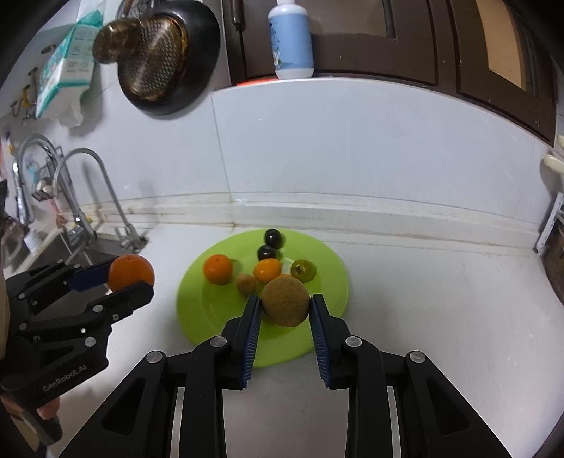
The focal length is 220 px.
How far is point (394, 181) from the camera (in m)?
0.296
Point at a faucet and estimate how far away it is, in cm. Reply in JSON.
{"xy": [132, 239], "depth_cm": 37.3}
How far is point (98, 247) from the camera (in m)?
0.422
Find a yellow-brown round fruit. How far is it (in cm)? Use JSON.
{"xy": [284, 298], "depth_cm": 11.0}
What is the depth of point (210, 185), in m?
0.373
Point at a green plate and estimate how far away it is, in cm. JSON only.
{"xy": [204, 305], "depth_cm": 24.9}
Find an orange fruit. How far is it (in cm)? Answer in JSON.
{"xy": [130, 269], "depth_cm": 12.9}
